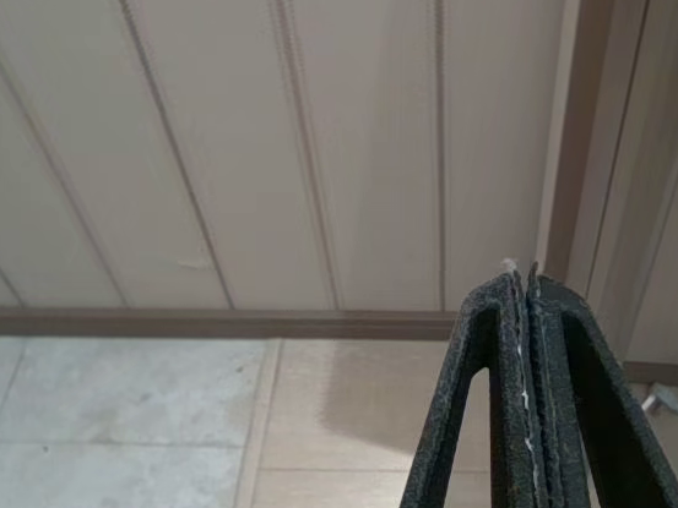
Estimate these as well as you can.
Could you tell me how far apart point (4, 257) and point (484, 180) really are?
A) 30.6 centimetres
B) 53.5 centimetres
B) 53.5 centimetres
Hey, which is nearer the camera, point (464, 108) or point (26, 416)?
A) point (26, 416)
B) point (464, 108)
B) point (464, 108)
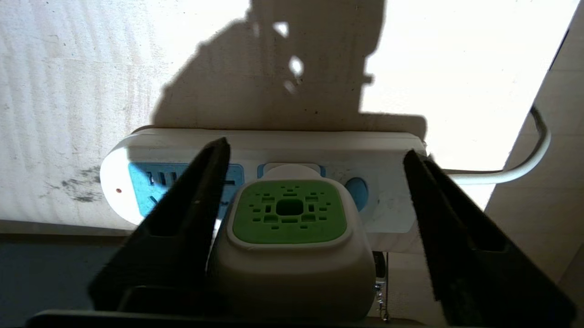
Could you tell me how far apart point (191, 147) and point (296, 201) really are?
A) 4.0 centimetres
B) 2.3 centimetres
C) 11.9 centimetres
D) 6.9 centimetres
D) 6.9 centimetres
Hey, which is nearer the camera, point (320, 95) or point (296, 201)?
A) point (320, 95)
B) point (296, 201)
B) point (296, 201)
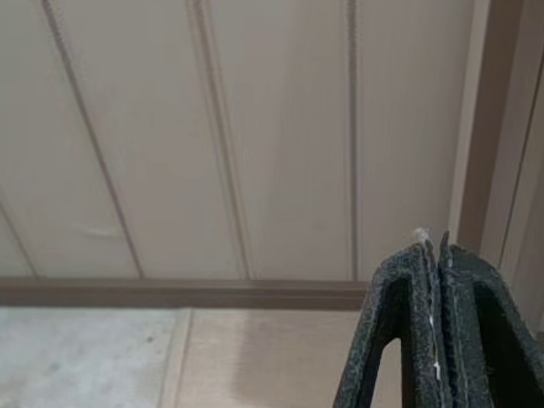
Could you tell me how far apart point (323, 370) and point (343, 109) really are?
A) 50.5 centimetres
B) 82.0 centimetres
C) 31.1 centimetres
C) 31.1 centimetres
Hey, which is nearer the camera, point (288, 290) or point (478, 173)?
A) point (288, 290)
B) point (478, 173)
B) point (478, 173)
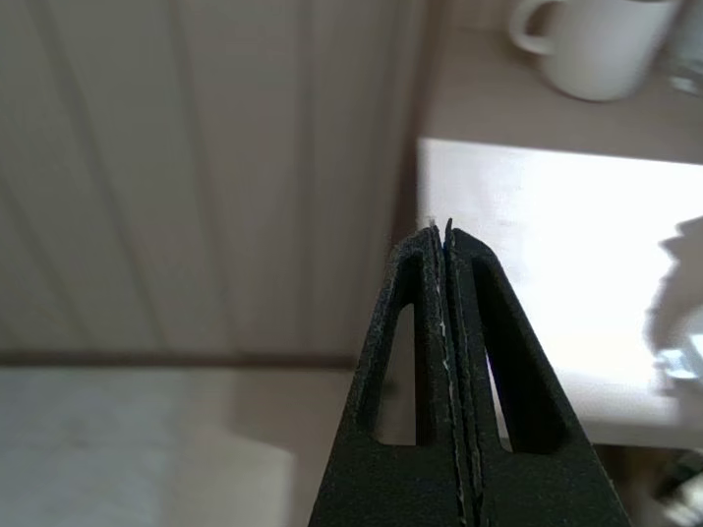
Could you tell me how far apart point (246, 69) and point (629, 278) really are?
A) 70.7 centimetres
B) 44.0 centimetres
B) 44.0 centimetres
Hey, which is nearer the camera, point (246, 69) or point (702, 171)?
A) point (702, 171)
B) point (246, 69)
A) point (702, 171)
